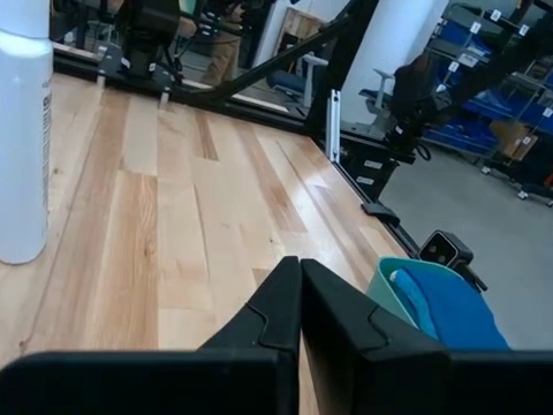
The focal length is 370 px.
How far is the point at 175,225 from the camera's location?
0.376 meters

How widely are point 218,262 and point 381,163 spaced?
627 millimetres

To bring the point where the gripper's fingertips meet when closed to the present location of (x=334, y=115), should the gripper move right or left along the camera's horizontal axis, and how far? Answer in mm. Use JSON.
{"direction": "right", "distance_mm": 108}

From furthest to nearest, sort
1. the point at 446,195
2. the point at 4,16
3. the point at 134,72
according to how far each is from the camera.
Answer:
the point at 446,195 → the point at 134,72 → the point at 4,16

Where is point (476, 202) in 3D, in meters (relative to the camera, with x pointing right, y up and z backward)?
(2.002, 0.051, -3.764)

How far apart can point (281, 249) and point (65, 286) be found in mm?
213

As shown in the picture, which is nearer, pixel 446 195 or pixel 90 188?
pixel 90 188

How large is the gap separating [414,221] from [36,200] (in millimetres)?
2804

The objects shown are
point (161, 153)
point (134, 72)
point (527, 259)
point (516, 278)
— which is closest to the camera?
point (161, 153)

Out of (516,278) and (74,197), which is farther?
(516,278)

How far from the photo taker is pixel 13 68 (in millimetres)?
214

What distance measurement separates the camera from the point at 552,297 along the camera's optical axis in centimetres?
251.3

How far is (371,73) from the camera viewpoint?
178.29 inches

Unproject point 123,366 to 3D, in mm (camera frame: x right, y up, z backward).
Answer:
(-14, -15, -34)

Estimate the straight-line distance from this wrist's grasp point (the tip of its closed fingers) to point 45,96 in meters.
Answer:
0.222

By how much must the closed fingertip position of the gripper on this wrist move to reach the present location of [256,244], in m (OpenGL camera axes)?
(-0.029, -0.020, -0.287)

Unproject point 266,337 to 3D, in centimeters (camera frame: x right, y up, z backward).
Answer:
(-0.2, -2.1, -6.1)

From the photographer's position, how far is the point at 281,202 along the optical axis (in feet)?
1.649

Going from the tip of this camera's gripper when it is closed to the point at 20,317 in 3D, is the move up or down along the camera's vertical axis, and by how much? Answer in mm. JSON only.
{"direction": "down", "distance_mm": 50}

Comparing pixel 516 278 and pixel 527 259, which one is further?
pixel 527 259

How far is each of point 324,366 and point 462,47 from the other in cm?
531.2

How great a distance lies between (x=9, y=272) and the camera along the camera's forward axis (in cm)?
25.7

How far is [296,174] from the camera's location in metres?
0.606

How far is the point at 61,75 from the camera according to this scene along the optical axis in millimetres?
615

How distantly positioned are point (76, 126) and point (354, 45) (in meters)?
0.514

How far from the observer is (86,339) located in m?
0.236

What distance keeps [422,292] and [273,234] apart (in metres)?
0.176
